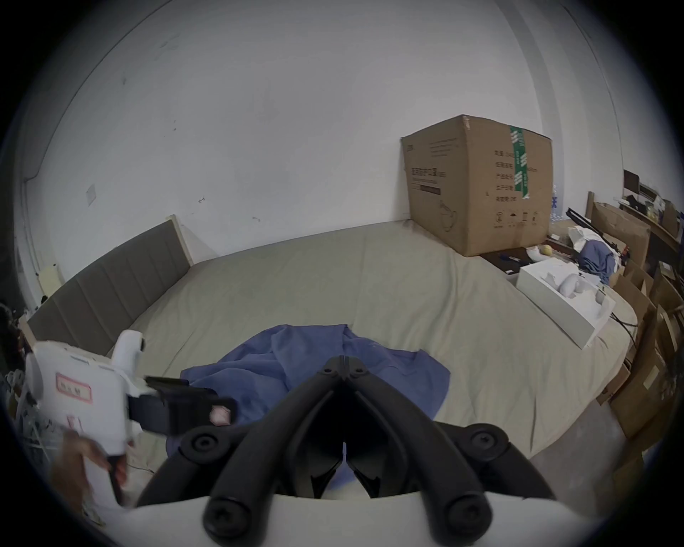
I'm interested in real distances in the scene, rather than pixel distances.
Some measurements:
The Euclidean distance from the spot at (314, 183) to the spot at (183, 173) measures 86.9 cm.
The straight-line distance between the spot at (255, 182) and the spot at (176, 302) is 76.4 cm.
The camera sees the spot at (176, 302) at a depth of 70.0 cm.
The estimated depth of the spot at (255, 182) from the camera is 102.2 cm.
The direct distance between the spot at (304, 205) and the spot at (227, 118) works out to 73.5 cm.
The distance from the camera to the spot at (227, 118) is 81.3 cm.
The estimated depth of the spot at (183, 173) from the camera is 92.3 cm.
